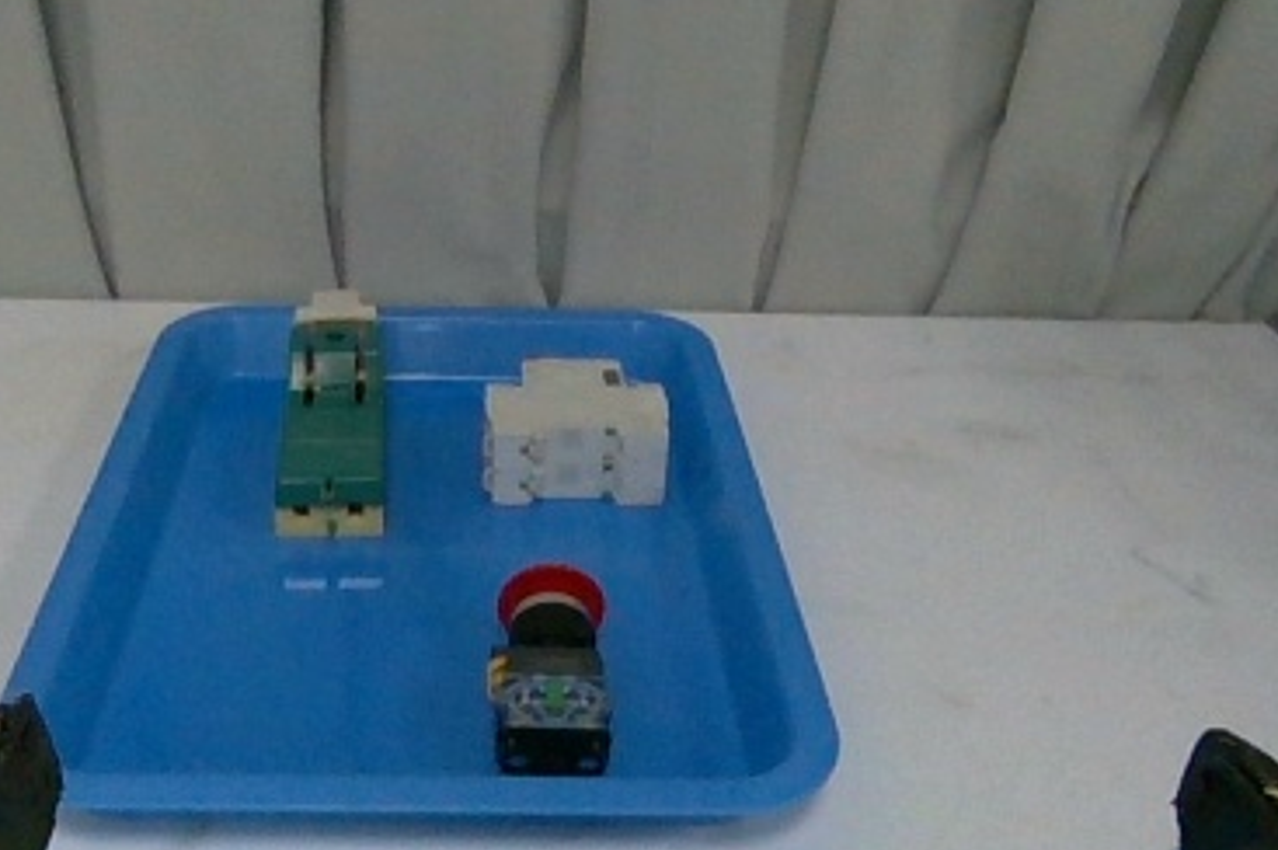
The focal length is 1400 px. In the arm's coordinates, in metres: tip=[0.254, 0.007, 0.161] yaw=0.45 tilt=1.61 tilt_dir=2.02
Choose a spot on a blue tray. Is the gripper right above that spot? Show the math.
Blue tray: pixel (217, 663)
Going straight down, the gripper lands: below the image
Gap right in the image ≈ -0.093 m
Gap up in the image ≈ 0.326 m
Image right, in the arm's axes = (cos(yaw), sin(yaw)) = (cos(0.45), sin(0.45)) = (0.900, 0.435)
Image up, in the arm's axes = (-sin(yaw), cos(yaw)) = (-0.435, 0.900)
Move = gap right × image right + gap up × image up = -0.093 × (0.900, 0.435) + 0.326 × (-0.435, 0.900) = (-0.226, 0.253) m
Target = tip + move = (0.254, 0.007) + (-0.226, 0.253) = (0.028, 0.260) m
Distance to move = √((-0.226)² + 0.253²) = 0.339 m
Lined up (within 0.02 m)? 0.339 ≥ 0.02, so no
